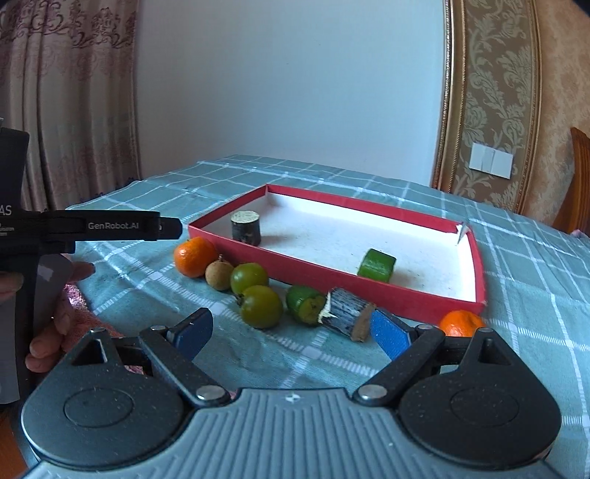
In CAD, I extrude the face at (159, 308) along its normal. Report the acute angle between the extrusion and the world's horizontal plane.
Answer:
90 degrees
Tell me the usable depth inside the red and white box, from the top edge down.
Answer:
1.2 in
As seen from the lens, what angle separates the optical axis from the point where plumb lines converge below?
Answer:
62 degrees
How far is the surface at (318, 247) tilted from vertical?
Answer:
89 degrees
